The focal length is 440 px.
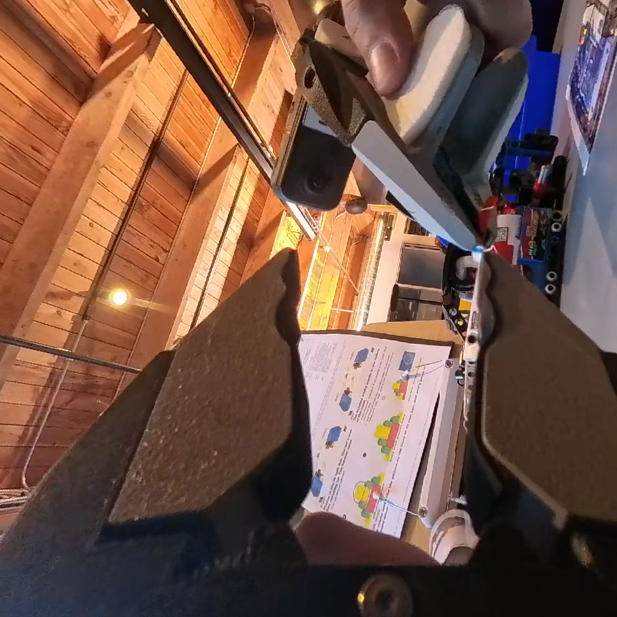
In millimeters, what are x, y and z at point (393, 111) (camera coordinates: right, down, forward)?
(34, -76, 164)

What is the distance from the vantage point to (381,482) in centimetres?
61.0

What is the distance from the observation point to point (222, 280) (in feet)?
16.603

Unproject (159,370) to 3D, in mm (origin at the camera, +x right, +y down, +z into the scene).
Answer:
(-27, 12, 94)

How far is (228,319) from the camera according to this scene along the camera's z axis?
4.16 inches

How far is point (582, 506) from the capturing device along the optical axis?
58mm

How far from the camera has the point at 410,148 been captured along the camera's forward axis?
0.155 m

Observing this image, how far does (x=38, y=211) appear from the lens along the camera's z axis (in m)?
3.038

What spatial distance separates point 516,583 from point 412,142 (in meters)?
0.142

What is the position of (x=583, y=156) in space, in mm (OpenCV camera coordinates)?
(149, -83, 212)

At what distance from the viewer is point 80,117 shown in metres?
3.216

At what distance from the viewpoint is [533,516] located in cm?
6.1

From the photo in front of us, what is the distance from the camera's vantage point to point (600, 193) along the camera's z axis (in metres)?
0.168
